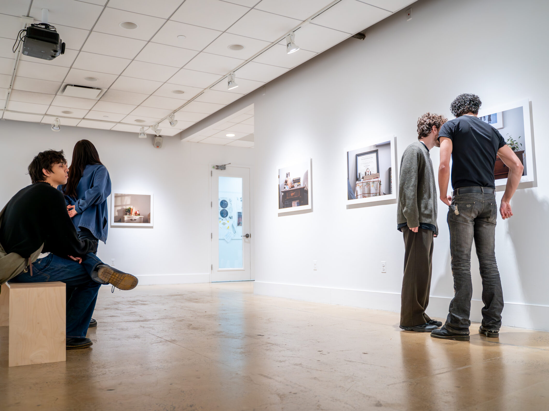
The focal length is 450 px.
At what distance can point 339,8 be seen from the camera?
442cm

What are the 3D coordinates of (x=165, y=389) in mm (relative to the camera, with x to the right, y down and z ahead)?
(-460, 781, 1903)

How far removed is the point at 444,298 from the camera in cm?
397

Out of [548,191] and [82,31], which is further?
[82,31]

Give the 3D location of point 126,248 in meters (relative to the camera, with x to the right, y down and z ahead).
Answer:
(-2.94, 0.86, 8.95)

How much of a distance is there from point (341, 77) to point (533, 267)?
9.99 feet

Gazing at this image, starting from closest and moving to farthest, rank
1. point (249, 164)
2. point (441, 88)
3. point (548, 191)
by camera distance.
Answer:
point (548, 191), point (441, 88), point (249, 164)

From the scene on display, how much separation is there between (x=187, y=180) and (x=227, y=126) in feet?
6.21

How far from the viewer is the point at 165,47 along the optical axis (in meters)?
5.25

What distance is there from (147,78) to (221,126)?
2.35 meters

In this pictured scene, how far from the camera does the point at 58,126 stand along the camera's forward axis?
8250 mm

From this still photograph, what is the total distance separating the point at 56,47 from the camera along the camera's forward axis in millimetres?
4527

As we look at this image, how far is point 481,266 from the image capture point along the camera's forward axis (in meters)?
3.07

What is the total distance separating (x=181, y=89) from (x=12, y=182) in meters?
3.95

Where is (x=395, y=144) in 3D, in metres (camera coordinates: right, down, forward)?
(1.23, -0.62, 4.56)

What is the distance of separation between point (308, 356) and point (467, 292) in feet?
4.03

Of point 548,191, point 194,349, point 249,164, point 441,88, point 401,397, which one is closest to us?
point 401,397

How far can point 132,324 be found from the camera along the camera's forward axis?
12.4 ft

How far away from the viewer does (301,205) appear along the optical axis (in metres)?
5.91

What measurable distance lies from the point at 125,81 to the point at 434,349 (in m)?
5.44

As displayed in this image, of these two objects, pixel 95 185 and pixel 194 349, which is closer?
pixel 194 349

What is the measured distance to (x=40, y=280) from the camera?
2656mm

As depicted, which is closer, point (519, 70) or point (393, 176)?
point (519, 70)
